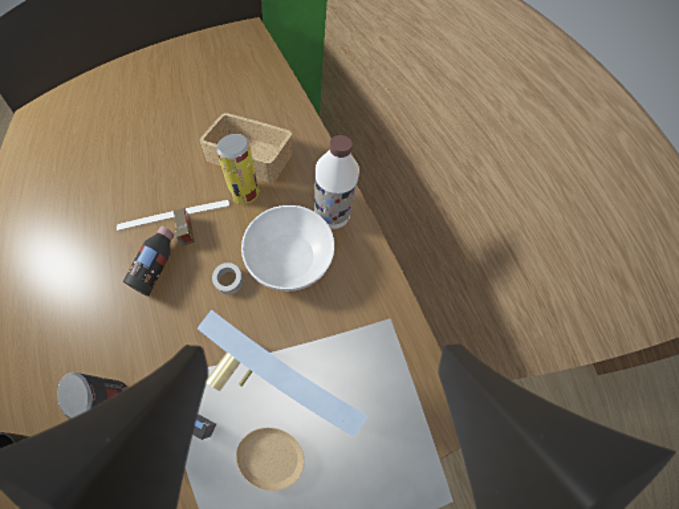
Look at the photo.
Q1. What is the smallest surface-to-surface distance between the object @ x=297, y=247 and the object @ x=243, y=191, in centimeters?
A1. 5.8

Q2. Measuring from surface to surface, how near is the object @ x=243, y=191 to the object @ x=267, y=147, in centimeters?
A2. 1.4

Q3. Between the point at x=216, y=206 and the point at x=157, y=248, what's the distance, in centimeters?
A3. 14.0

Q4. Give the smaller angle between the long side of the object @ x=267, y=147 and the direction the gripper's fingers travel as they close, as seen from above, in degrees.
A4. 23

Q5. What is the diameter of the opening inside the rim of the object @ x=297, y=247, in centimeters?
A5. 13.8

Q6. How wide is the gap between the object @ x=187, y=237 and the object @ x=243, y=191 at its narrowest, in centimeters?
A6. 8.5

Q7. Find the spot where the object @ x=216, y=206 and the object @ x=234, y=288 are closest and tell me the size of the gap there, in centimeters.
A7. 12.0

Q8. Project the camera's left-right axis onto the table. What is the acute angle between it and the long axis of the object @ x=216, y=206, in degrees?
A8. 14

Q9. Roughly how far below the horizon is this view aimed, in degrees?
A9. 65

